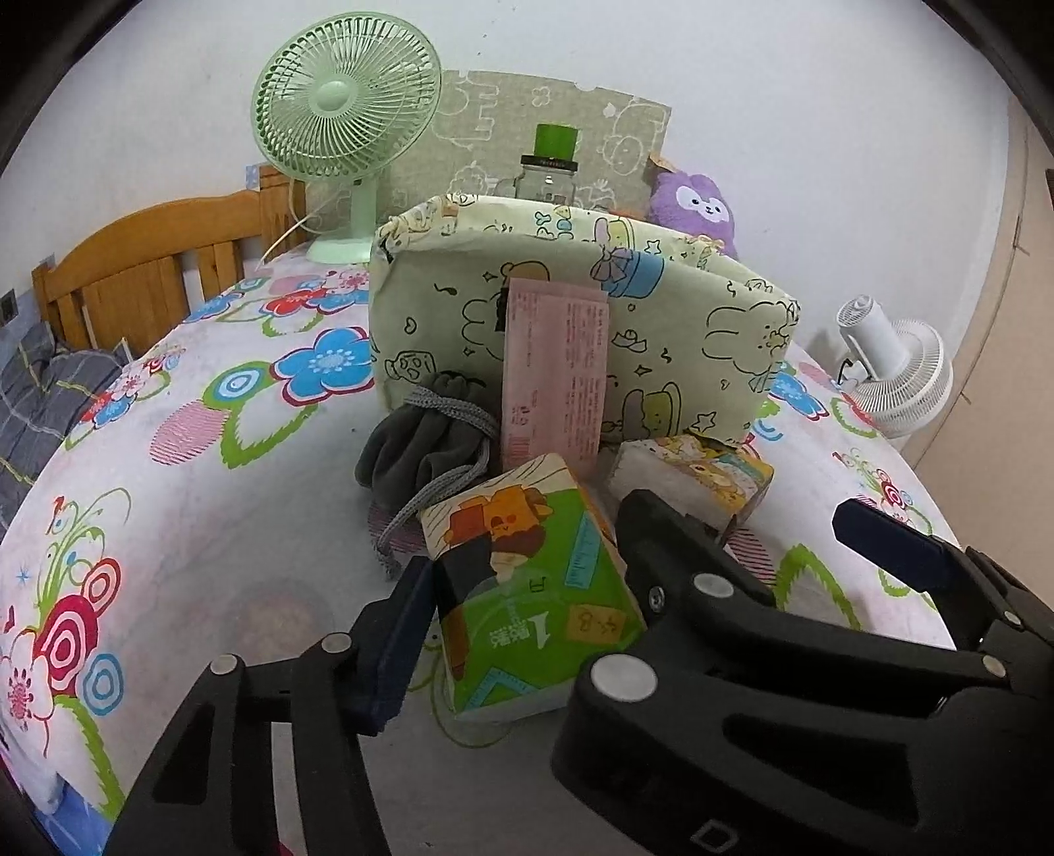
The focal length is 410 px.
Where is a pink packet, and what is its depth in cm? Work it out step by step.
Location: (557, 369)
Edges: (503, 374), (606, 381)
Span in pixels = sqrt((606 - 503)^2 + (381 - 374)^2) = 103 px
Actual span ≈ 4.1 cm
Distance from the camera = focal length * actual span / span in pixels = 410 * 4.1 / 103 = 16.3 cm
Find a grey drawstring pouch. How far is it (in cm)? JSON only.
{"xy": [429, 435], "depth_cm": 14.7}
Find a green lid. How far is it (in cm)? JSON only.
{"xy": [556, 141], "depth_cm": 38.0}
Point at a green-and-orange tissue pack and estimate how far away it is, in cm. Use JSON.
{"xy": [534, 587], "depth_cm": 10.2}
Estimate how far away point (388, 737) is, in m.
0.095
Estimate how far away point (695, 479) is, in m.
0.131
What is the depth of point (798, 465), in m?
0.224
